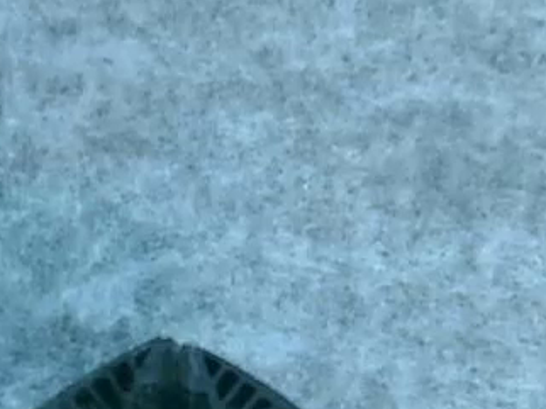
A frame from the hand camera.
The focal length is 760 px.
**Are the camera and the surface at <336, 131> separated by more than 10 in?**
no

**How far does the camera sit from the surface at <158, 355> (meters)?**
0.117 m

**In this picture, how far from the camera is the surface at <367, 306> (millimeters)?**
139 mm

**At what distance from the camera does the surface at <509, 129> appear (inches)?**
5.8 in

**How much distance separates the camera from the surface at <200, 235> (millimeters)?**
138 mm

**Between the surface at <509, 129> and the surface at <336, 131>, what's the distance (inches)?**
1.3 in

